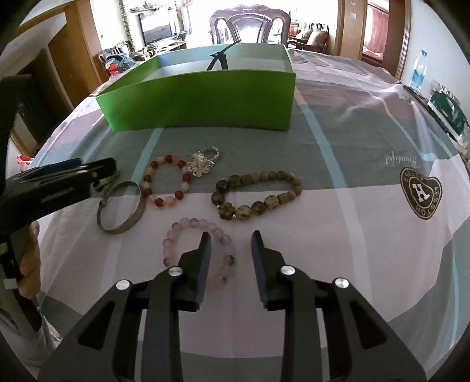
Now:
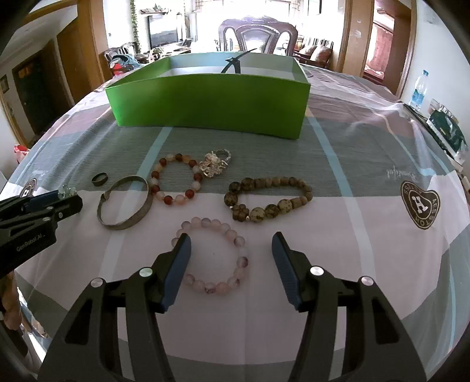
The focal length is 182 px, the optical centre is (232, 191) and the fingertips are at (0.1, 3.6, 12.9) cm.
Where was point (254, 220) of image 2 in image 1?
[240, 218]
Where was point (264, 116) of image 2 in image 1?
[251, 110]
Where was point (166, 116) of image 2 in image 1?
[156, 118]
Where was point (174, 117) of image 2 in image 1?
[164, 118]
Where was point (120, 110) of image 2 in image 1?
[112, 117]
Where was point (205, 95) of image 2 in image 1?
[191, 95]
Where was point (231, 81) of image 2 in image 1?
[217, 78]
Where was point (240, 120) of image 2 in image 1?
[228, 115]
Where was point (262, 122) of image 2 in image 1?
[250, 115]
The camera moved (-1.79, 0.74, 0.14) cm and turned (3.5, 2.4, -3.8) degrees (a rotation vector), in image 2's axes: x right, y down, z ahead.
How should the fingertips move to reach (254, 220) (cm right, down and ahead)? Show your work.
In image 1: (240, 218)
Lens distortion: small
With the camera's turn undone = (240, 218) rotated by (-3.5, -2.4, 3.8) degrees = (230, 230)
Shift in x = 230 - 254 = -24 px
Pixels from centre = 230 - 232 = -2 px
Depth = (focal length * move right - pixels from centre * move ahead) / shift = (182 * (-1.79) - (-2) * 0.14) / (-24) = (-325.78 - (-0.28)) / (-24) = -325.5 / (-24) = 13.6 cm
Right of the camera = (x - centre x) * depth / focal length = (254 - 232) * 13.6 / 182 = 1.6 cm
Down from the camera = (y - centre y) * depth / focal length = (220 - 191) * 13.6 / 182 = 2.2 cm
Offset = (right, down, depth) - fingertips = (1.6, 2.2, 13.6) - (0.1, 3.6, 12.9) = (1.5, -1.4, 0.7) cm
Is that point where the fingertips would close? maybe
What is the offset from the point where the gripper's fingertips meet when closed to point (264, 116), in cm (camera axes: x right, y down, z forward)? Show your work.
In image 1: (251, 110)
Lens distortion: too large to triangulate
Depth by eye ~ 18.9 cm
Right of the camera ~ 3.6 cm
Down from the camera ~ -8.3 cm
Offset = (right, down, depth) - fingertips = (3.6, -8.3, 18.9) - (0.1, 3.6, 12.9) = (3.5, -11.9, 6.0) cm
Is that point where the fingertips would close? no
